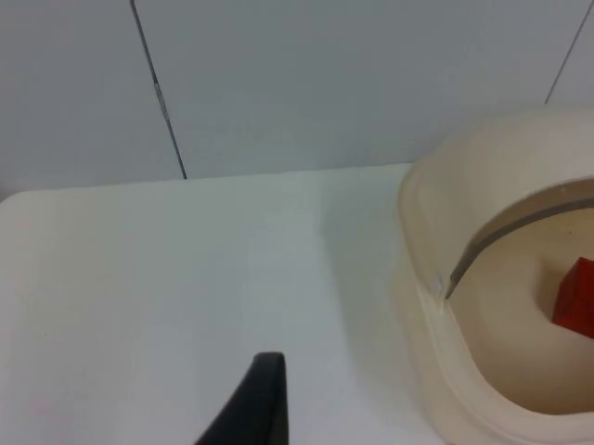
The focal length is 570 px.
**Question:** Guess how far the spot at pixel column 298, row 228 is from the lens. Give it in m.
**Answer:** I'd say 0.626 m.

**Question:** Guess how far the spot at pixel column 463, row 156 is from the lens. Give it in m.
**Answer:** I'd say 0.413 m.

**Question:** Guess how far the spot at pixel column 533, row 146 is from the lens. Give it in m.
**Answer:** I'd say 0.368 m.

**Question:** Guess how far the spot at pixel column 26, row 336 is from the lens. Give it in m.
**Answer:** I'd say 0.553 m.

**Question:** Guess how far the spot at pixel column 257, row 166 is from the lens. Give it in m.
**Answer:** I'd say 0.659 m.

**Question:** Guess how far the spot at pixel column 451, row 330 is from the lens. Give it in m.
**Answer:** I'd say 0.411 m.

